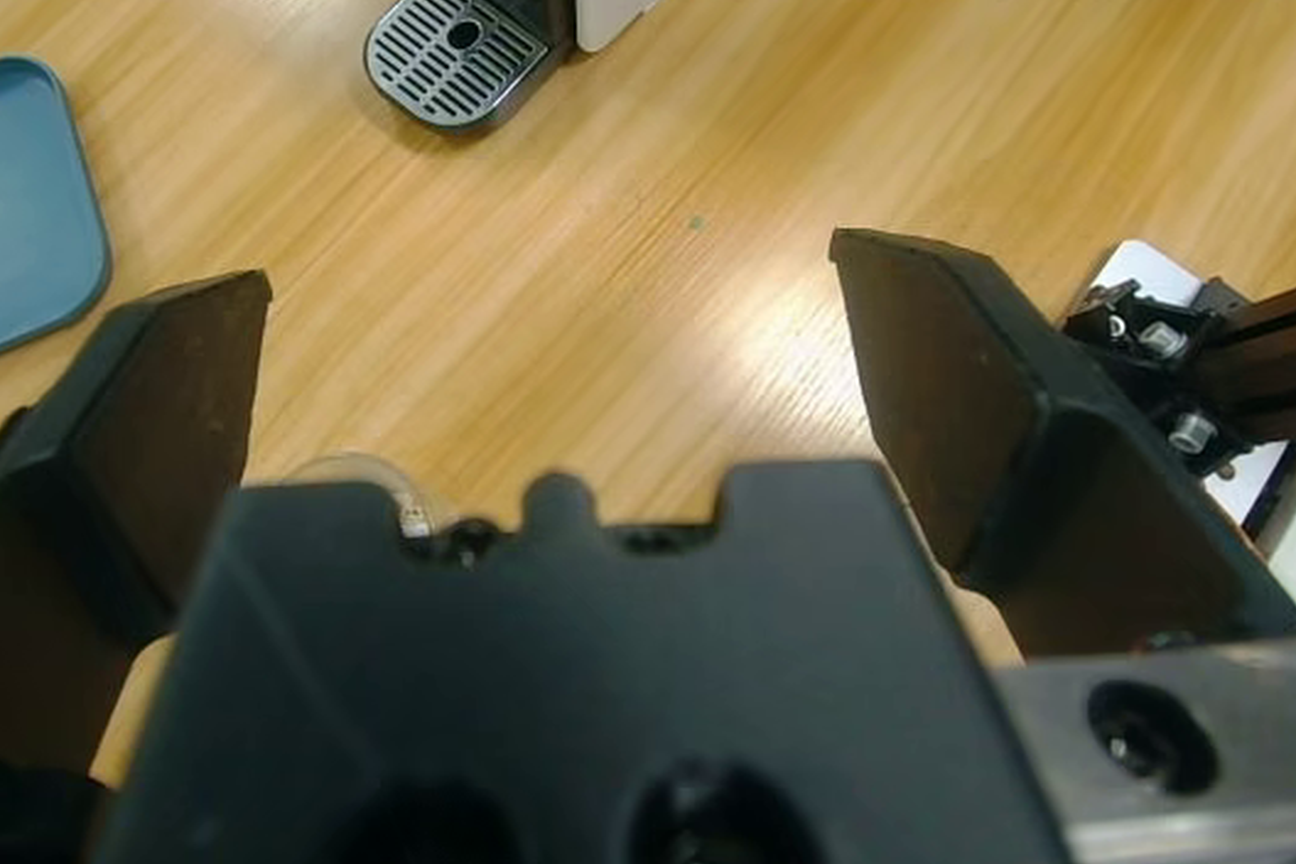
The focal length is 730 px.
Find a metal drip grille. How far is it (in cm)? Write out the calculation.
Position in the image: (447, 55)
Endpoints: (408, 111), (488, 5)
Size in pixels = √((488 - 408)² + (111 - 5)²) = 133 px
Physical size ≈ 7.4 cm
Distance from the camera = focal length × physical size / size in pixels = 730 × 7.4 / 133 = 40.6 cm
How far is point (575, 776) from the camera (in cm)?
4.1
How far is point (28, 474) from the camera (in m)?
0.071
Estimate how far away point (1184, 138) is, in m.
0.380
